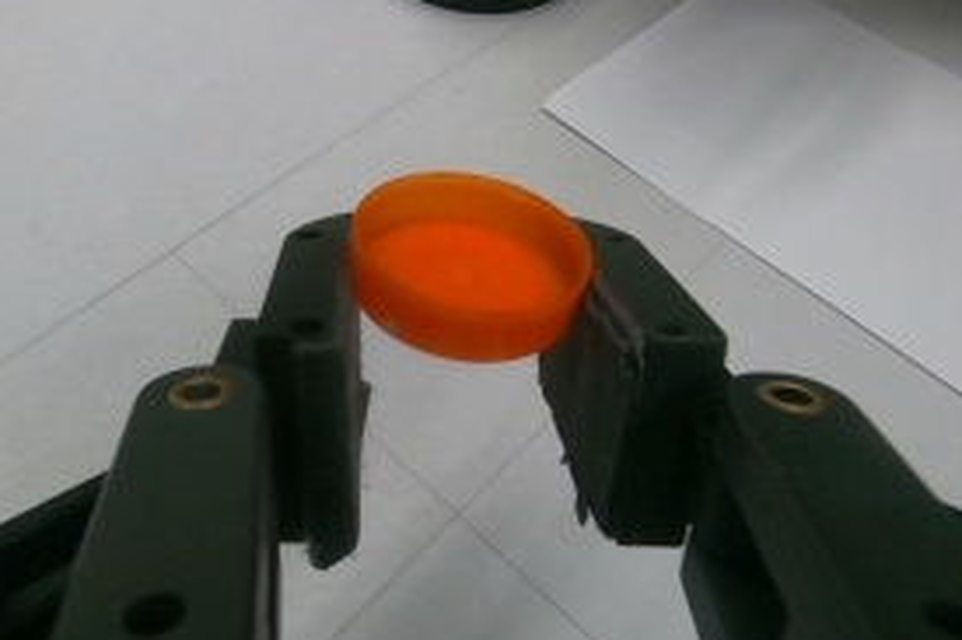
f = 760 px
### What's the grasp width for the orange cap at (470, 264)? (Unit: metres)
0.032m

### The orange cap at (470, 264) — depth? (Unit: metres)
0.104m

